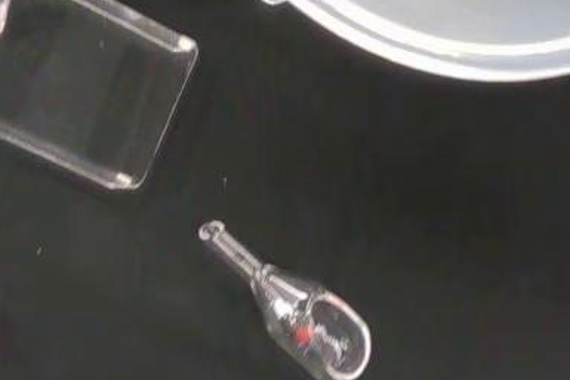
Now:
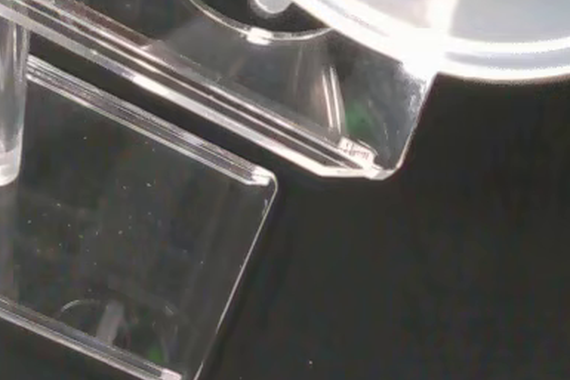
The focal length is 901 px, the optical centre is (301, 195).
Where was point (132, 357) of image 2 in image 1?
[92, 167]
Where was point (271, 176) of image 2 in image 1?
[193, 44]
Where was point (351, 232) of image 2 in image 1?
[253, 90]
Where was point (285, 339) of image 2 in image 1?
[205, 161]
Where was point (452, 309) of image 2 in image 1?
[329, 148]
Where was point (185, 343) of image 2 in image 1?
[132, 160]
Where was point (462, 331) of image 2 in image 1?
[336, 164]
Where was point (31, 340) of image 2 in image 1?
[17, 150]
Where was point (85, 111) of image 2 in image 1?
out of view
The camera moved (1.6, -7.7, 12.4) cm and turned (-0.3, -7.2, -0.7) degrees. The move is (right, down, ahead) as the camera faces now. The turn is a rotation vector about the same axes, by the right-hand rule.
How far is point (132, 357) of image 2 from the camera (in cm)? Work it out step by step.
In image 1: (92, 167)
Lens distortion: small
With the camera's turn undone = (92, 167) rotated by (0.3, 7.2, 0.7) degrees = (209, 161)
Disparity in y = 161 - 357 = -196 px
Pixels from centre = 161 - 195 = -34 px
Depth = (focal length × move down - pixels from centre × move ahead) / disparity = (901 × (-7.7) - (-34) × 12.4) / (-196) = (-6937.7 - (-421.6)) / (-196) = -6516.1 / (-196) = 33.2 cm
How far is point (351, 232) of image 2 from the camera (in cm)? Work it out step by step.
In image 1: (253, 90)
Lens distortion: small
With the camera's turn undone = (253, 90) rotated by (0.3, 7.2, 0.7) degrees = (368, 85)
Disparity in y = 85 - 232 = -147 px
Pixels from centre = 85 - 195 = -110 px
Depth = (focal length × move down - pixels from centre × move ahead) / disparity = (901 × (-7.7) - (-110) × 12.4) / (-147) = (-6937.7 - (-1364)) / (-147) = -5573.7 / (-147) = 37.9 cm
